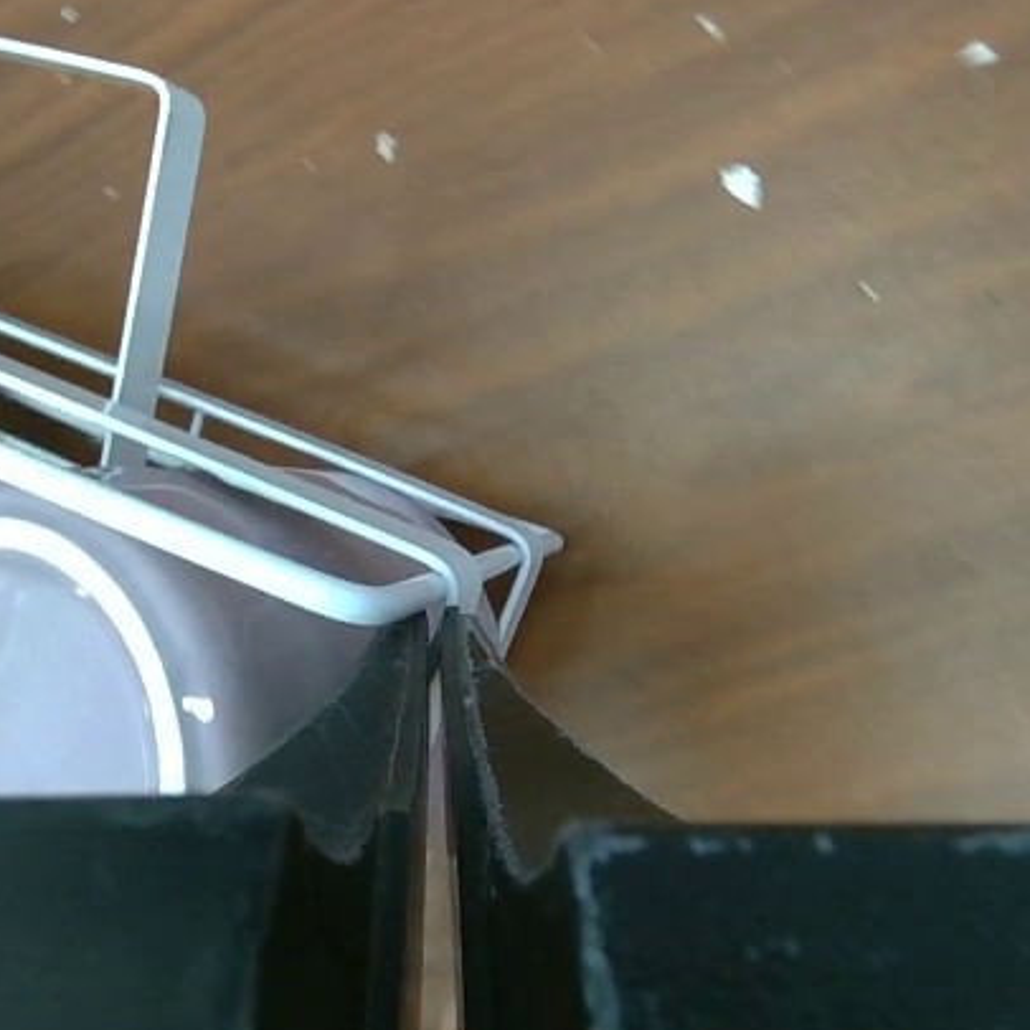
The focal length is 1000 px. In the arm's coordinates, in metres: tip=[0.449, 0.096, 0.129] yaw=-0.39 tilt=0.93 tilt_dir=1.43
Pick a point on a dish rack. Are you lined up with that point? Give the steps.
Dish rack: pixel (457, 577)
Spot straight below the gripper: (577, 589)
Error right in the picture ≈ 0.003 m
Error up in the picture ≈ 0.009 m
Picture right, in the arm's axes = (cos(yaw), sin(yaw)) = (cos(-0.39), sin(-0.39)) = (0.925, -0.380)
Picture up, in the arm's axes = (-sin(yaw), cos(yaw)) = (0.380, 0.925)
Move = error right × picture right + error up × picture up = 0.003 × (0.925, -0.380) + 0.009 × (0.380, 0.925) = (0.006, 0.007) m
Target = tip + move = (0.449, 0.096) + (0.006, 0.007) = (0.455, 0.103) m
Distance to move = √(0.006² + 0.007²) = 0.009 m
Lined up (within 0.02 m)? 0.009 < 0.02, so yes
